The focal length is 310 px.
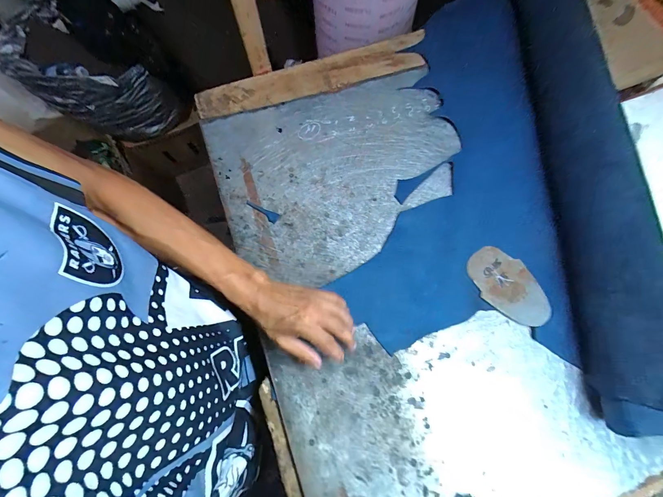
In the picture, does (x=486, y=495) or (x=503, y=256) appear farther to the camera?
(x=503, y=256)

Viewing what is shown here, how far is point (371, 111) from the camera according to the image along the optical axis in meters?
0.578

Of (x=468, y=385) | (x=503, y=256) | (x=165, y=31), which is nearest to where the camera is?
(x=468, y=385)

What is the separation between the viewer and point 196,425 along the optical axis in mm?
300

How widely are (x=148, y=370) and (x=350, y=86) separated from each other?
567mm

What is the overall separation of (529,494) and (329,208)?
0.487 meters

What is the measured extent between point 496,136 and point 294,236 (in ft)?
1.386

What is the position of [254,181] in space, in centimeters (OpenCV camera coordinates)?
(-13.4, -11.7, 53.6)

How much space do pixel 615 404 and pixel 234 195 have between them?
613 mm

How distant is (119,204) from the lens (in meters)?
0.342

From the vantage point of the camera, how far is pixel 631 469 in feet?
1.357

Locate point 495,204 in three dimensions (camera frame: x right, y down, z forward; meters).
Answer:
(0.296, -0.079, 0.555)

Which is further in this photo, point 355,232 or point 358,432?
point 355,232

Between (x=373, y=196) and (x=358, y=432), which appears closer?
(x=358, y=432)

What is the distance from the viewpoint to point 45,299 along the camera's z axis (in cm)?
19.8

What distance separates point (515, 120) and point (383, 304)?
0.421 m

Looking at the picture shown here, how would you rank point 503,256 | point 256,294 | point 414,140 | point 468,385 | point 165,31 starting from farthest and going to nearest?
point 165,31 → point 414,140 → point 503,256 → point 468,385 → point 256,294

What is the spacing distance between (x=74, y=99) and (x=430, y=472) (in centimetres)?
144.3

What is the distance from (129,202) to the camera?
348mm

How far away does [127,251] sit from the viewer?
298 mm

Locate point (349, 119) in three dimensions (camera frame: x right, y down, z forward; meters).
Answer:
(0.033, -0.243, 0.577)

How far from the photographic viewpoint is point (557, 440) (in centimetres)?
42.6

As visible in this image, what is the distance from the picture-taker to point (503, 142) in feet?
1.860
